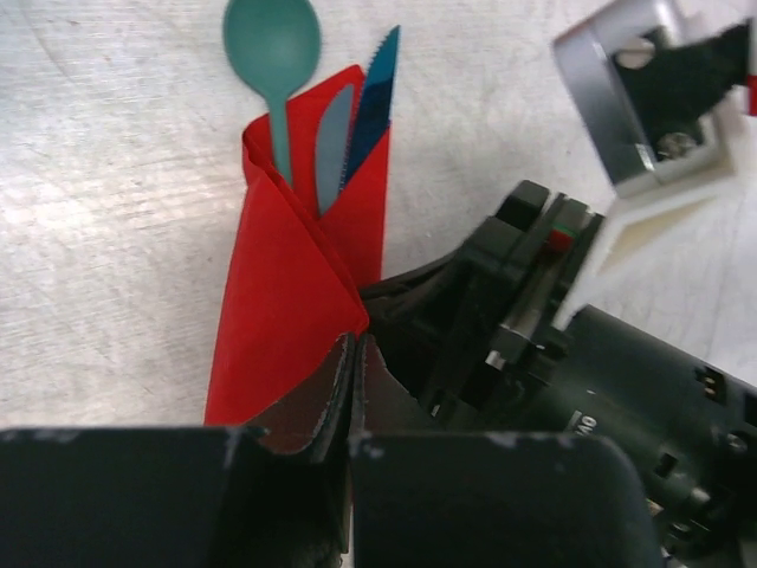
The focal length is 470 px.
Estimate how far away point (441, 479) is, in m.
0.031
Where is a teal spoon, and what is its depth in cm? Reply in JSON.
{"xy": [272, 36], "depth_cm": 20.0}
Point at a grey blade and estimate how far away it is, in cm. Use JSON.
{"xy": [335, 121], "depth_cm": 21.8}
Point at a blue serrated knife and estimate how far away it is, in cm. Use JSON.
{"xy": [371, 118], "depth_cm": 22.4}
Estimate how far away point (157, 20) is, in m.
0.194
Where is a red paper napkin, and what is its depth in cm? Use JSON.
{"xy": [288, 340], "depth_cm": 17.6}
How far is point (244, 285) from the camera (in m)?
0.192
